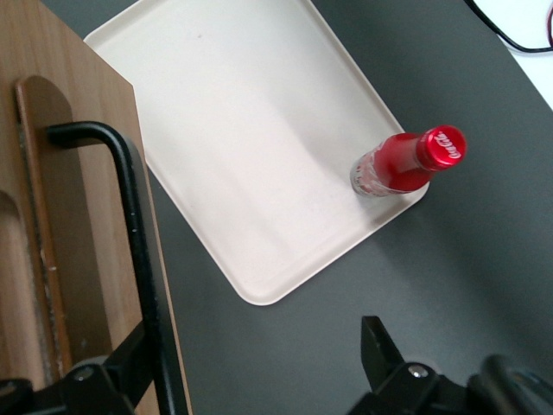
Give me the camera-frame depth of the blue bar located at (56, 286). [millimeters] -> I can't tell, because I don't see any blue bar.
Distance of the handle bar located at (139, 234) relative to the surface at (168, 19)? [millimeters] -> approx 370 millimeters
